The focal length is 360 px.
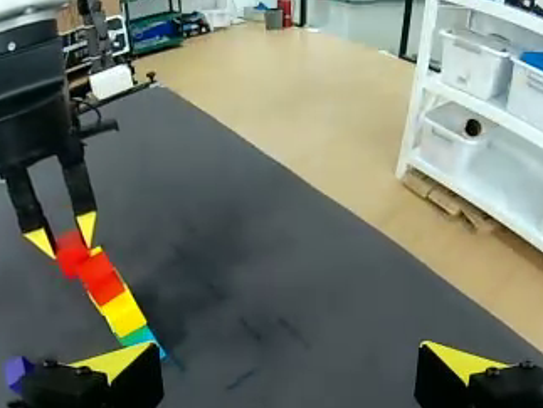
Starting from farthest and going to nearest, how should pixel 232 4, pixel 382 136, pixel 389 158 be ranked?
pixel 232 4 > pixel 382 136 > pixel 389 158

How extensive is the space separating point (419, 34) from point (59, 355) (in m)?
3.443

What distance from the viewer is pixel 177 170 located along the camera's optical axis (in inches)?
22.92

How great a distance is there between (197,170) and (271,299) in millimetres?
280

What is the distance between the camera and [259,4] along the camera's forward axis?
3.924m

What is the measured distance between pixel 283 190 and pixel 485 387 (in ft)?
1.554

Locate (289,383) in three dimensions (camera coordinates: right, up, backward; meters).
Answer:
(0.015, -0.173, -0.311)

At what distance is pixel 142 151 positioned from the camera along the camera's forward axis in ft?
2.078

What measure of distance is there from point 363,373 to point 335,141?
173.8 cm

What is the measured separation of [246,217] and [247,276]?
0.101 m

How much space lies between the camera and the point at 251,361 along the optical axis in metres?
0.331

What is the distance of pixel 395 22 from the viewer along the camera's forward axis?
116.03 inches

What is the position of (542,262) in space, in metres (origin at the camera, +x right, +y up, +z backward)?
(1.182, -0.246, -1.216)

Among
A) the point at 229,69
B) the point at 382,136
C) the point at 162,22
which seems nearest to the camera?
the point at 382,136

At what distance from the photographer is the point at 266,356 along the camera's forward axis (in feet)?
1.097

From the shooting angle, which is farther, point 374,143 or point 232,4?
point 232,4

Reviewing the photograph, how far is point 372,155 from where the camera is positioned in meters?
1.852

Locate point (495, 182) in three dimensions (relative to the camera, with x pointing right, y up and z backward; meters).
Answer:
(1.010, 0.113, -1.389)

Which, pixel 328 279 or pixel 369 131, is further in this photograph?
pixel 369 131

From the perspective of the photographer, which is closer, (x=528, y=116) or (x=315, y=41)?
(x=528, y=116)

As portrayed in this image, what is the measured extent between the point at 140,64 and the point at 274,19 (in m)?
1.585

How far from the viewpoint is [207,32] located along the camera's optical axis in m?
3.721

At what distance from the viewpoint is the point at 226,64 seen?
2924 mm
